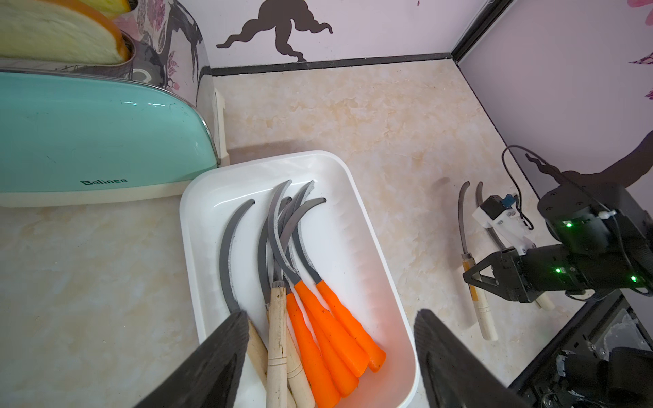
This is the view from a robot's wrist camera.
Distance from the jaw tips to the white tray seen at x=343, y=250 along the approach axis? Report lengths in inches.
about 10.0 inches
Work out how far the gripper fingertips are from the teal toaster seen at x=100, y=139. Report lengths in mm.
about 273 millimetres
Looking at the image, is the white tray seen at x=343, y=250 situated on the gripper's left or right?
right
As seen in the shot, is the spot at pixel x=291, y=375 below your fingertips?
yes
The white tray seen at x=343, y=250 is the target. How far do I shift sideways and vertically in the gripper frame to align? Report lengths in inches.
1.0 inches right and 6.8 inches down
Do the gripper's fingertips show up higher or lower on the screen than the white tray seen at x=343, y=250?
lower
